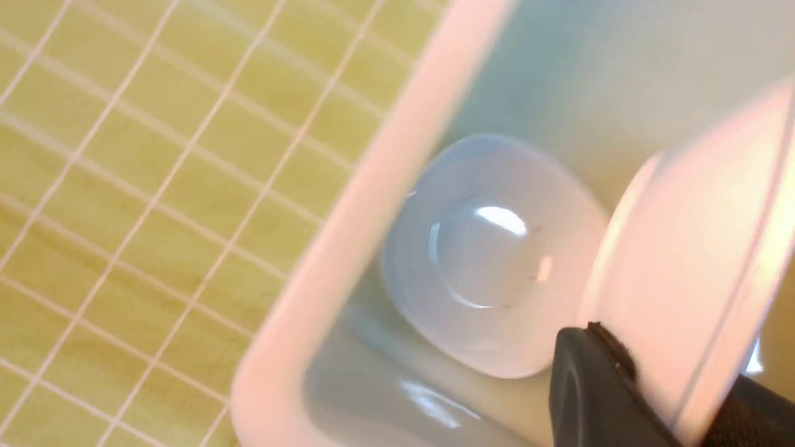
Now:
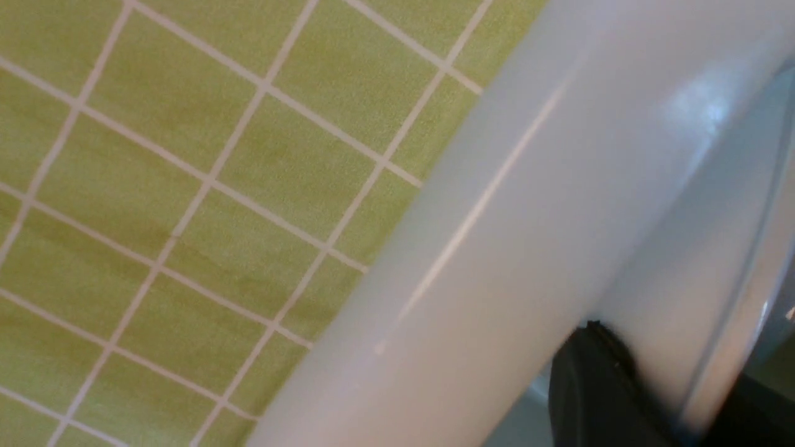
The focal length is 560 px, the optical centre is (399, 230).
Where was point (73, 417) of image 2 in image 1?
[121, 419]
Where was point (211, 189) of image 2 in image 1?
[230, 250]
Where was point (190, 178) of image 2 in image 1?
[218, 244]
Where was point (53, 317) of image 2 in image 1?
[118, 341]
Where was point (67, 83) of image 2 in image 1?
[149, 188]
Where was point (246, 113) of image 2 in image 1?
[254, 204]
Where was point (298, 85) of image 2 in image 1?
[285, 188]
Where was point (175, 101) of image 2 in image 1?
[212, 198]
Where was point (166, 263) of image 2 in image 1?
[198, 300]
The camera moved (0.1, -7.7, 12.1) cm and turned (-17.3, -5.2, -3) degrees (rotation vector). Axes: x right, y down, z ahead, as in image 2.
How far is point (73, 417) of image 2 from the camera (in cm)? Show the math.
Match in image 1: (121, 419)
Lens distortion: small
With the camera's turn undone = (121, 419) rotated by (17.3, 5.2, 3) degrees = (189, 227)
Disparity in y = 227 - 417 = -190 px
Pixels from centre = 227 - 230 = -3 px
Depth = (focal length * move down - pixels from centre * move ahead) / disparity = (560 * (-7.7) - (-3) * 12.1) / (-190) = (-4312 - (-36.3)) / (-190) = -4275.7 / (-190) = 22.5 cm
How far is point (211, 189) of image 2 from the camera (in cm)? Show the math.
Match in image 1: (230, 250)
Lens distortion: small
With the camera's turn undone = (230, 250) rotated by (17.3, 5.2, 3) degrees = (283, 71)
Disparity in y = 71 - 189 = -118 px
Pixels from centre = 71 - 230 = -159 px
Depth = (focal length * move down - pixels from centre * move ahead) / disparity = (560 * (-7.7) - (-159) * 12.1) / (-118) = (-4312 - (-1923.9)) / (-118) = -2388.1 / (-118) = 20.2 cm
